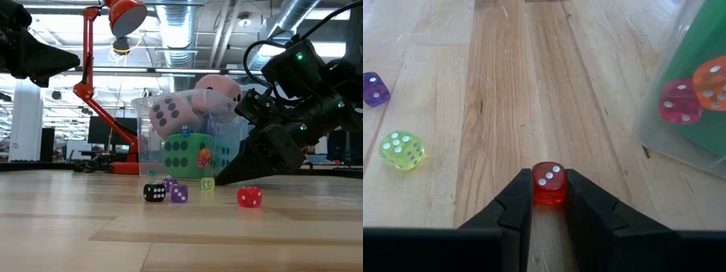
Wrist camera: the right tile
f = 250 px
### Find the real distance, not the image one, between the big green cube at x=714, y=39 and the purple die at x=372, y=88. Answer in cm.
15.9

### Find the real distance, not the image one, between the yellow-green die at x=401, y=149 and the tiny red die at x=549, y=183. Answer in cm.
6.7

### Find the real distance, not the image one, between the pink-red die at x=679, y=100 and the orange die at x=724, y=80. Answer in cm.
1.6

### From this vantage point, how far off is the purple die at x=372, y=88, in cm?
13.5

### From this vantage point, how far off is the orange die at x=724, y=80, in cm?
8.1

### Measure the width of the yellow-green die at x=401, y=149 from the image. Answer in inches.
0.8

